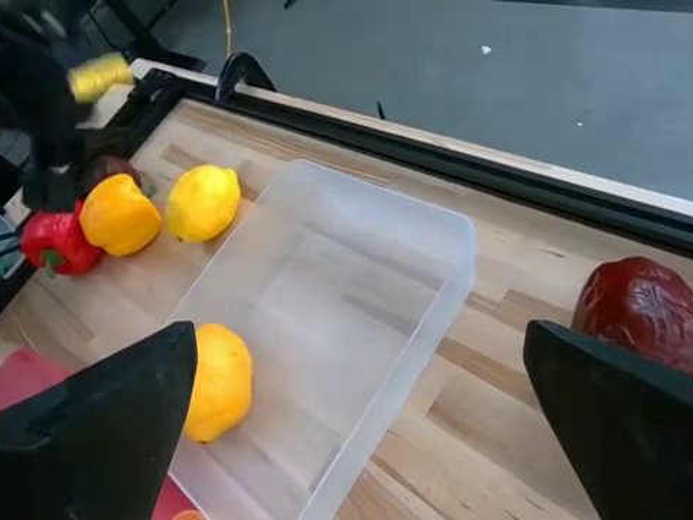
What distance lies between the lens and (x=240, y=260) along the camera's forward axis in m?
0.42

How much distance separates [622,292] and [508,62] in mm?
1573

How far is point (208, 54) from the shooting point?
7.728ft

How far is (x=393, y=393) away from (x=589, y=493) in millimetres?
236

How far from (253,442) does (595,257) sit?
295 mm

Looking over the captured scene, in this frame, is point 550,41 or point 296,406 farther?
point 550,41

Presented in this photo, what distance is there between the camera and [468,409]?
0.33m

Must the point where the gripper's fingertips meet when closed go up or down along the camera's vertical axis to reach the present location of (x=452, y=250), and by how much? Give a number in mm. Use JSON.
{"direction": "up", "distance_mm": 27}

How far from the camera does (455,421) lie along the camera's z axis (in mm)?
325

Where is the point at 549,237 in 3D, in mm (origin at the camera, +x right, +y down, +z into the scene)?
(155, -17, 365)

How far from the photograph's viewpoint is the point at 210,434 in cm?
33.8

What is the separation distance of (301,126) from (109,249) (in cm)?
25.2

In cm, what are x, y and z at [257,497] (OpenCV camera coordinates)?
(-6.7, 17.9, 34.6)

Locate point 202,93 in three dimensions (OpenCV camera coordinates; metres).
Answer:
(-0.193, -0.223, 0.616)

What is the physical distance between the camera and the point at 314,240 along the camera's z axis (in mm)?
443

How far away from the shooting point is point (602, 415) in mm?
83

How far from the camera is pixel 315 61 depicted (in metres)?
2.02

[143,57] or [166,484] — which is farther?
[143,57]

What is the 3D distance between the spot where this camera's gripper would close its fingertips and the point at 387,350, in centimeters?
26.3

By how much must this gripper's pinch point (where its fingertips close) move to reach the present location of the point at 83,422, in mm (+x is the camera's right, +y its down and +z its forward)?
(-42, 3, -46)

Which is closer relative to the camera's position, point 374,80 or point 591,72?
point 591,72

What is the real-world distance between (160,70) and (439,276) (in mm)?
541

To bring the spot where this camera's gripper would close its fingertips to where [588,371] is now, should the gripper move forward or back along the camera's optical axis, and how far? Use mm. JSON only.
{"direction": "back", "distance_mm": 23}

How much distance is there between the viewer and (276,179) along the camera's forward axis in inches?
16.06

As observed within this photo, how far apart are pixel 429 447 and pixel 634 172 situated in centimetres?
123.4

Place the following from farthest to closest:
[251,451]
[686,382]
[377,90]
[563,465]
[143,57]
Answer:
[143,57], [377,90], [251,451], [563,465], [686,382]

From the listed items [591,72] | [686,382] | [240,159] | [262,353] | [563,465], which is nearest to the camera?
[686,382]
